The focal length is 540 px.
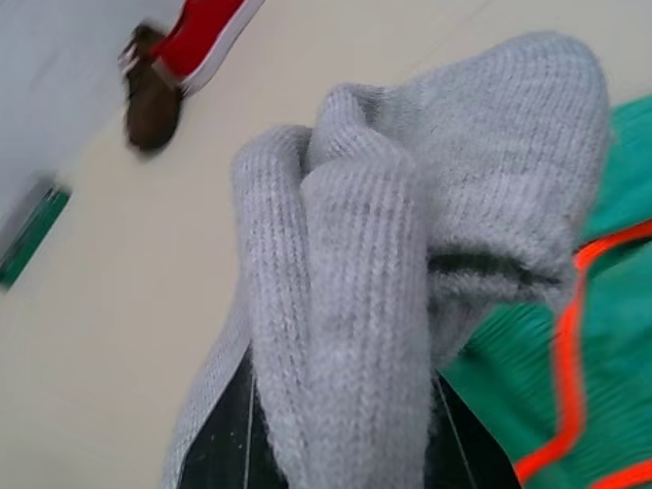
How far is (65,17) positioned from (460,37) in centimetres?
53.1

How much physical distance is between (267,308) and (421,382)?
0.80 inches

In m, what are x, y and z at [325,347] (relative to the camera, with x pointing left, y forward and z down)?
(0.000, 0.060, 0.012)

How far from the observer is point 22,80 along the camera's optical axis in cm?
68.5

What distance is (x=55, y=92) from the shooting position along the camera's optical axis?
706 mm

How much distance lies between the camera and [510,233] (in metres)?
0.067

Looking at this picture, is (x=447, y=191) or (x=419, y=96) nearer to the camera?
(x=447, y=191)

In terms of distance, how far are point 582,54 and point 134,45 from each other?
591mm

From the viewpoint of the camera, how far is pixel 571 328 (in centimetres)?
19.4

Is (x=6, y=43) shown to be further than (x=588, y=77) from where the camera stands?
Yes

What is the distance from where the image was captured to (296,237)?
0.071 meters

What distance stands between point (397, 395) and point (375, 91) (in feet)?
0.244

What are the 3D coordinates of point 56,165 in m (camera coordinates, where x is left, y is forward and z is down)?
(0.392, 0.761, -0.116)

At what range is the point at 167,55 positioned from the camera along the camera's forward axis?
0.571 m

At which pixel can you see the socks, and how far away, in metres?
(402, 278), 0.061 metres

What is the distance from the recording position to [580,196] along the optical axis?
71mm

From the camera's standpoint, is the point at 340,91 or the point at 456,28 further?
the point at 456,28

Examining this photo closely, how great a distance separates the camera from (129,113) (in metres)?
0.570
